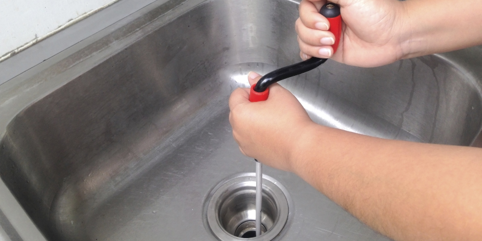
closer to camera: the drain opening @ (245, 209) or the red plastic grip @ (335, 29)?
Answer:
The red plastic grip is closer to the camera.
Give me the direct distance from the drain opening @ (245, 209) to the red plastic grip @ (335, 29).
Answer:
Approximately 28.6cm.
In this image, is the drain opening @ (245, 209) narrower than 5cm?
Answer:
No
